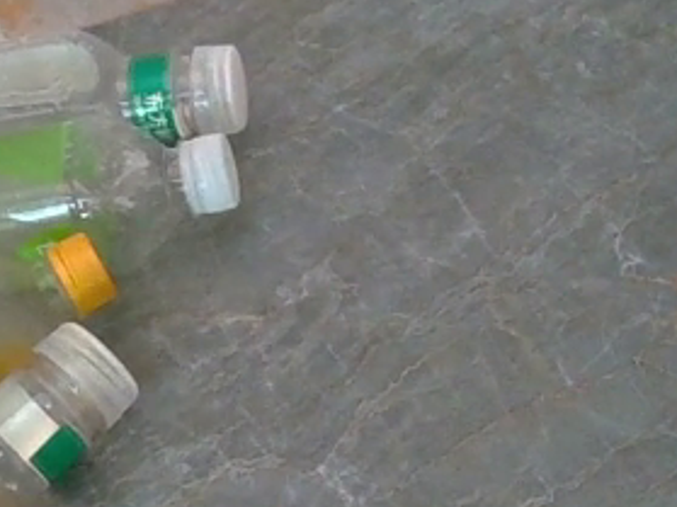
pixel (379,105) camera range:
450 mm
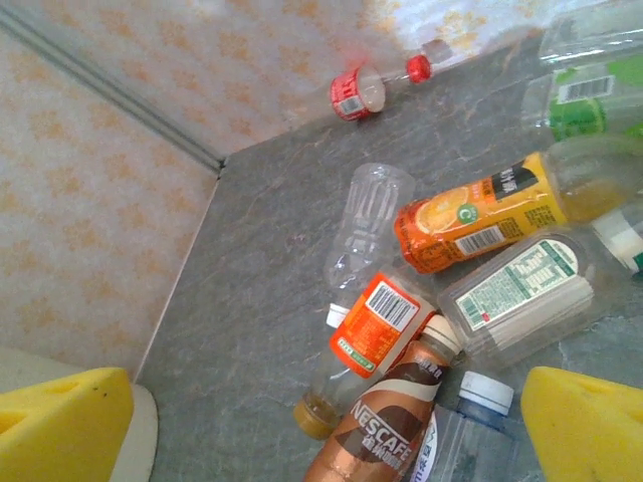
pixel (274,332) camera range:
469 mm
